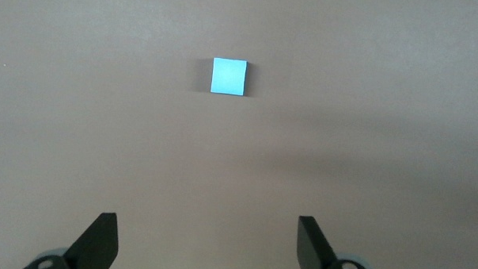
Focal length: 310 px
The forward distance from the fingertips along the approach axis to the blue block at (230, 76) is 15.4 inches.
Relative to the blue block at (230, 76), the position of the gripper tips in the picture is lower.
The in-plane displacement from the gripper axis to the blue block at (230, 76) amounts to 0.6 inches to the right and 3.9 inches up.
